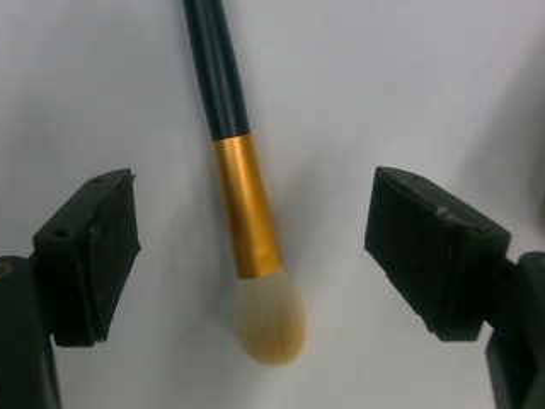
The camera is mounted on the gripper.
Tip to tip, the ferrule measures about 4.5 cm.
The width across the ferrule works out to 1.4 cm.
